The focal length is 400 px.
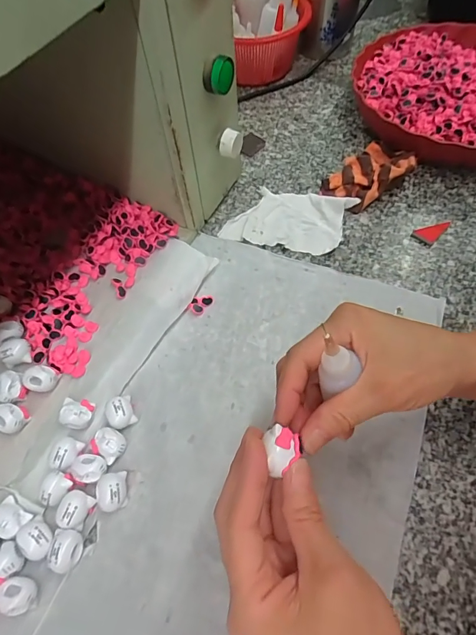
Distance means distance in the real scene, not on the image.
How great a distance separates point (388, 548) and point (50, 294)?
347 millimetres

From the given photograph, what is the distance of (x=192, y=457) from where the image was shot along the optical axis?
0.31 meters

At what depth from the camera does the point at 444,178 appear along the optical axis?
0.46 meters

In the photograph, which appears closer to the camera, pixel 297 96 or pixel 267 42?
pixel 267 42

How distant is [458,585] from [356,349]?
18.7 centimetres

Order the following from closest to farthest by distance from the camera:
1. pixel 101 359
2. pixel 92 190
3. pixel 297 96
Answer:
pixel 101 359 → pixel 92 190 → pixel 297 96

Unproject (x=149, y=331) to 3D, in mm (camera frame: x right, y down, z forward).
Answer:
(-81, 13, 367)

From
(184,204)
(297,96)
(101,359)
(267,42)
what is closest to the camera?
(101,359)

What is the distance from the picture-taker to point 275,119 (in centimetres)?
52.5

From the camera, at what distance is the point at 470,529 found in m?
0.28

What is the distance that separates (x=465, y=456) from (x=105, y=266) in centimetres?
35.4

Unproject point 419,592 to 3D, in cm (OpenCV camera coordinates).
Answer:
(12.2, 18.4, 26.8)

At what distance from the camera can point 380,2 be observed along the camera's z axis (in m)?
0.65

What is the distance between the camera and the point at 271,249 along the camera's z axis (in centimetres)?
41.7

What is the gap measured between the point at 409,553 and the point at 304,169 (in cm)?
39.6

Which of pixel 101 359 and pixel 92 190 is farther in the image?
pixel 92 190

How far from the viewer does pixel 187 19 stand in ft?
0.93

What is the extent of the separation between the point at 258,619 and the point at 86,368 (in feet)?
0.77

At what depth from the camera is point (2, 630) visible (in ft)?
0.87

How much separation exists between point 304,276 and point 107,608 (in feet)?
1.02

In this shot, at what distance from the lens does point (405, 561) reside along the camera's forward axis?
10.89 inches

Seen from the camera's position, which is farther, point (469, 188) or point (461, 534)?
point (469, 188)

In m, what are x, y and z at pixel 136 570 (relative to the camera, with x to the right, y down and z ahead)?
(-0.071, 0.178, 0.280)
